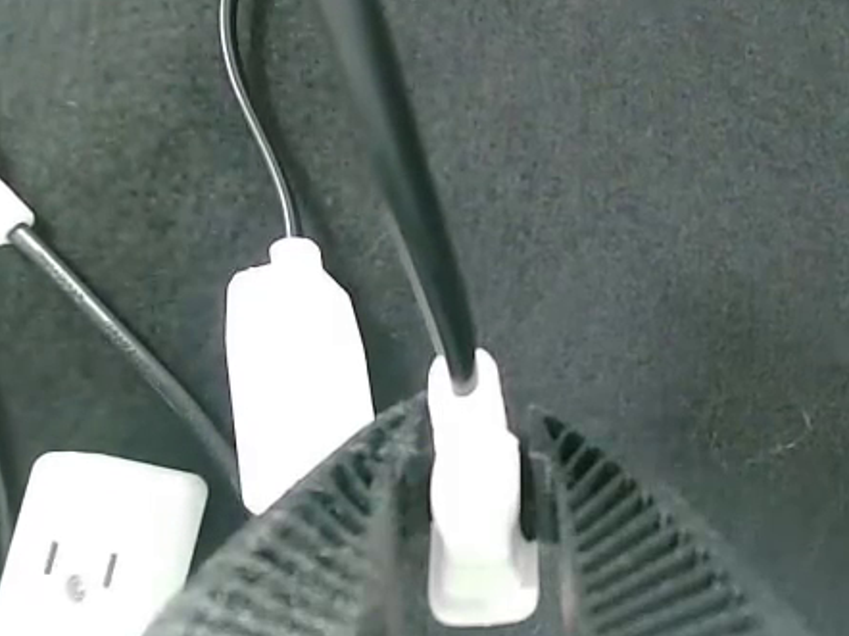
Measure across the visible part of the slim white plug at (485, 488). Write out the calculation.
True size ≈ 1.2 cm
Edges: (431, 488), (519, 488)
Size in pixels = 519 - 431 = 88 px
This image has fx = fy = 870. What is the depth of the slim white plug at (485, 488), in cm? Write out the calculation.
Depth = focal length * true size / size in pixels = 870 * 1.2 / 88 = 11.9 cm
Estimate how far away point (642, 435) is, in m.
0.18
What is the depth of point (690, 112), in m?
0.20
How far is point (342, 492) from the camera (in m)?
0.11
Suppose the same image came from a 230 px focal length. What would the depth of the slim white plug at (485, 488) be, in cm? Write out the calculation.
Depth = focal length * true size / size in pixels = 230 * 1.2 / 88 = 3.1 cm
